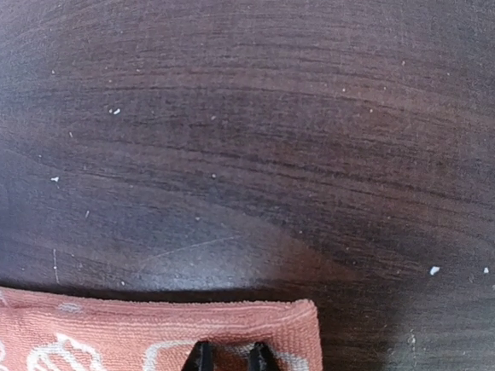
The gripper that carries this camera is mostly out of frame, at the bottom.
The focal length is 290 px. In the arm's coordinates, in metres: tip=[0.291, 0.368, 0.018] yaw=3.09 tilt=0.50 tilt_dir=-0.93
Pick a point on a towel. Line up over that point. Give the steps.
Towel: pixel (54, 349)
Where the gripper would land: (231, 352)
Gap right in the image ≈ -0.093 m
Gap up in the image ≈ -0.022 m
Image right, in the arm's axes = (cos(yaw), sin(yaw)) = (cos(3.09), sin(3.09)) = (-0.999, 0.052)
Image up, in the arm's axes = (-sin(yaw), cos(yaw)) = (-0.052, -0.999)
Move = gap right * image right + gap up * image up = -0.093 * (-0.999, 0.052) + (-0.022) * (-0.052, -0.999) = (0.094, 0.017) m
Target = tip + move = (0.291, 0.368) + (0.094, 0.017) = (0.385, 0.385) m
Length of the move = sqrt(0.094^2 + 0.017^2) = 0.096 m
Lined up to begin with (within 0.02 m)? 0.096 >= 0.02, so no
